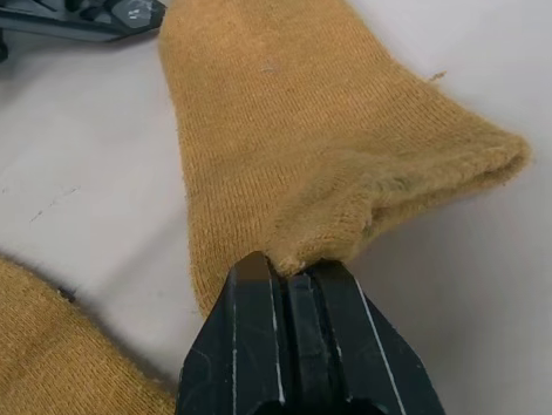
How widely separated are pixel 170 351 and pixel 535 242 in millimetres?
96

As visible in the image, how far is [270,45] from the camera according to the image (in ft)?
0.496

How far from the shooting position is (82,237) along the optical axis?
0.142m

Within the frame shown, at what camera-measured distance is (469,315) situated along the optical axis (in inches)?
4.34

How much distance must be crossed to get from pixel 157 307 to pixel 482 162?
8.8cm

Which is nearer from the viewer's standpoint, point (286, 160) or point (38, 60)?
point (286, 160)

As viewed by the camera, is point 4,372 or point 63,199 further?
point 63,199

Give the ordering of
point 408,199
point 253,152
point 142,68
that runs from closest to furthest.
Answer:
point 408,199
point 253,152
point 142,68

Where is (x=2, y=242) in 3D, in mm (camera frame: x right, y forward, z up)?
(-91, 146, -12)

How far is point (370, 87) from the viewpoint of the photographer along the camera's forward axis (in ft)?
0.446

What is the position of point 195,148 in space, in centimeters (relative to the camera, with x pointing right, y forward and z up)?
(-2.4, 13.7, 1.8)

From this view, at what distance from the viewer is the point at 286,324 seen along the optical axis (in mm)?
69

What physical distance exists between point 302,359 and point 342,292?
1.4 cm

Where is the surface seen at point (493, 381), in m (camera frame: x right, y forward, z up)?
(0.048, 0.105, -0.039)

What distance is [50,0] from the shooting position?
16.5cm

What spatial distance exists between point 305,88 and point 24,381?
110 millimetres

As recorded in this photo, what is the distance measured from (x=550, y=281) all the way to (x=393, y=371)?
0.241ft

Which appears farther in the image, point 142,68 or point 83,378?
point 142,68

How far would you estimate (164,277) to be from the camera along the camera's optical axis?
0.425ft

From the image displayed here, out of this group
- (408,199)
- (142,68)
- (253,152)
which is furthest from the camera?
(142,68)

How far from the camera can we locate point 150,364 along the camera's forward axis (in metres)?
0.115

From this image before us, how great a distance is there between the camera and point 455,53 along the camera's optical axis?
161 millimetres
